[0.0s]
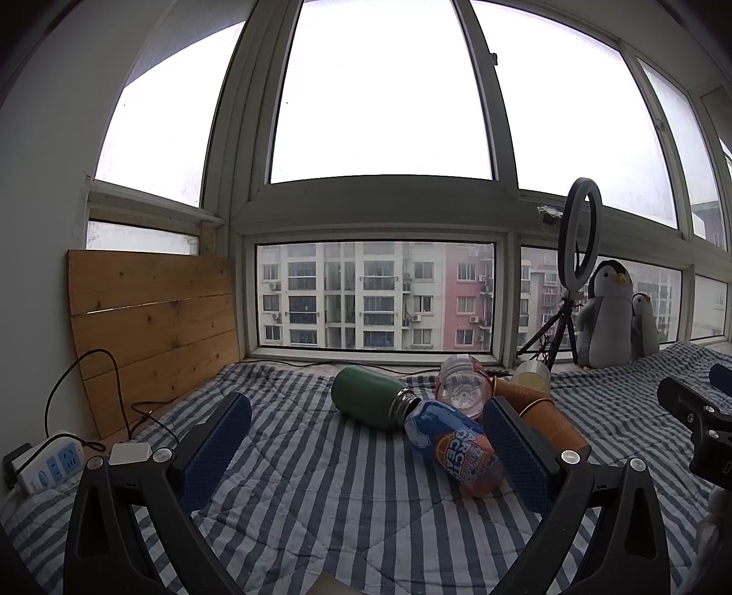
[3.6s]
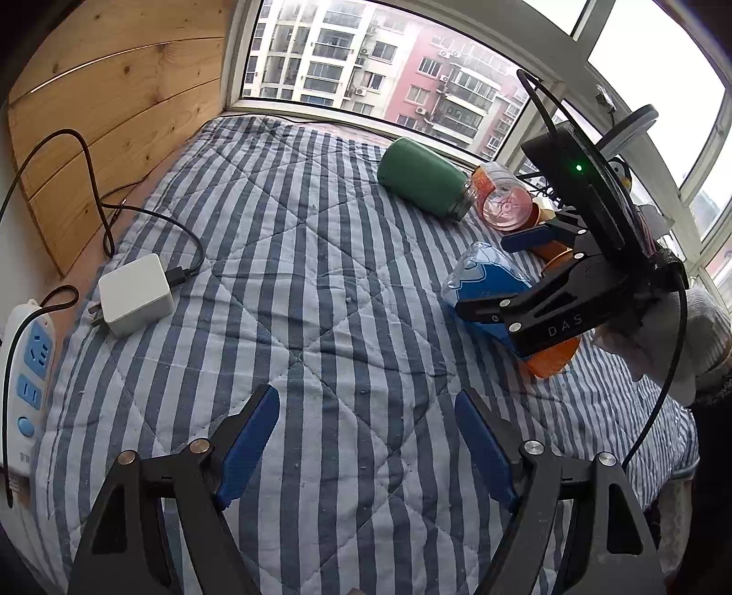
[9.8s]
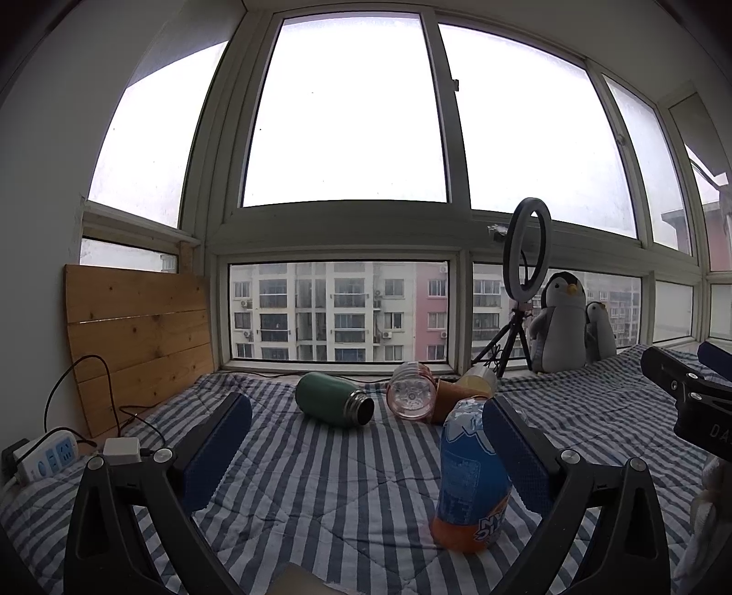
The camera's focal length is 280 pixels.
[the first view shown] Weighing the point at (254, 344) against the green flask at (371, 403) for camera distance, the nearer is the green flask at (371, 403).
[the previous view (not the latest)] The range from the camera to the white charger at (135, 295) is 6 inches.
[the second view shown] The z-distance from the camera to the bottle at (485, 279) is 8 inches.
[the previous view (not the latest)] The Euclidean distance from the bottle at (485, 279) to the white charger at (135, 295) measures 10 inches.
